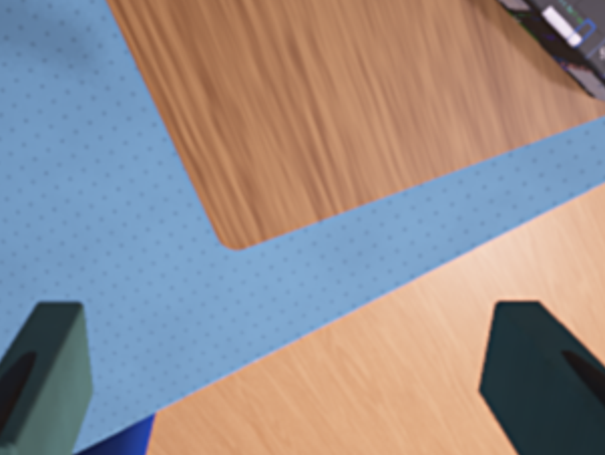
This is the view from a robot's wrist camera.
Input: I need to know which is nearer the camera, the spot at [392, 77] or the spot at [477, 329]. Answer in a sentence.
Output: It looks like the spot at [392, 77] is nearer.
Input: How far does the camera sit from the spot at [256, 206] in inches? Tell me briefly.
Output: Estimated at 10.7 in.
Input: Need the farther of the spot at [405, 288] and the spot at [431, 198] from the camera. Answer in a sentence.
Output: The spot at [405, 288], it's more distant.
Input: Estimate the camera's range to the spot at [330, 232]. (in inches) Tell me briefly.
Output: Looks like 11.0 in.
